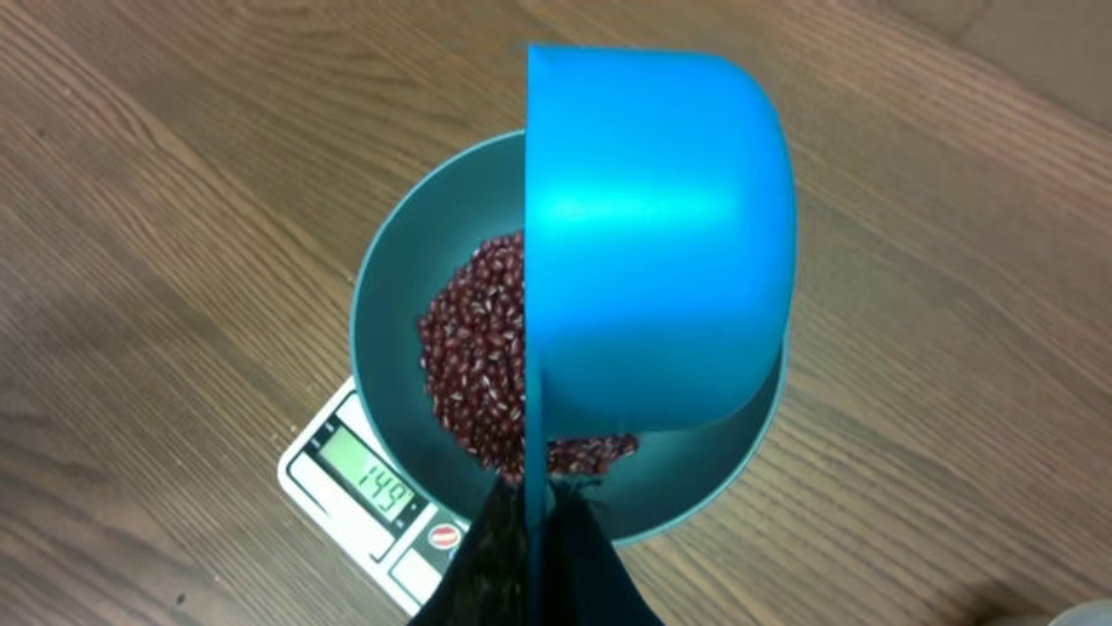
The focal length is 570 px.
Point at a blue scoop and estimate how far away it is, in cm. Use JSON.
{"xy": [662, 199], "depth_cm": 8.6}
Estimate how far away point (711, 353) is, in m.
0.091
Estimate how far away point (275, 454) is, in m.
0.300
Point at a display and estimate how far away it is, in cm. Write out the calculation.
Pixel: (344, 452)
Edge pixels: (330, 436), (402, 509)
Apparent size = sqrt((402 - 330)**2 + (509 - 436)**2) = 103 px
Actual size ~ 5.2 cm
Depth = focal length * actual size / apparent size = 570 * 5.2 / 103 = 28.8 cm
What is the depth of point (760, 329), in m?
0.091
